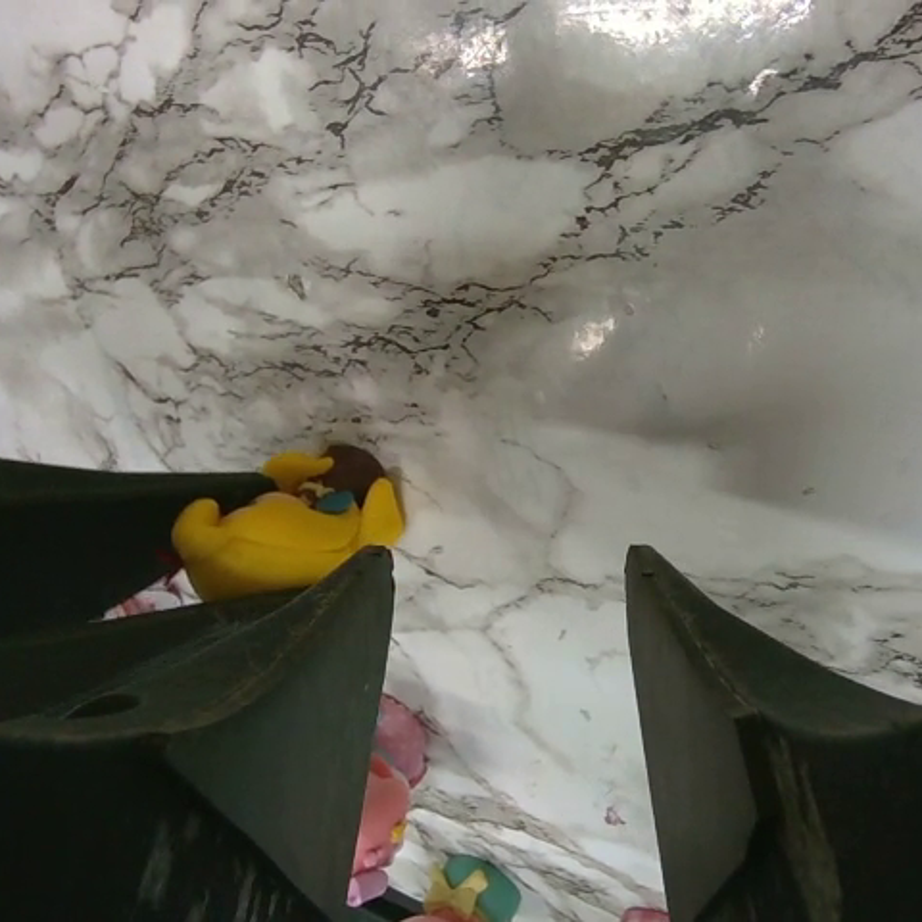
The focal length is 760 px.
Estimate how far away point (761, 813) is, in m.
0.061
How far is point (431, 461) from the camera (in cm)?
20.1
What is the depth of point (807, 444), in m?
0.150
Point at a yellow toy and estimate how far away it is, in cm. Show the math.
Location: (283, 542)
Edges: (186, 572), (386, 477)
Apparent span = √((386 - 186)² + (572 - 477)²) = 221 px
Actual span ≈ 5.6 cm
Depth = focal length · actual span / apparent span = 760 · 5.6 / 221 = 19.3 cm
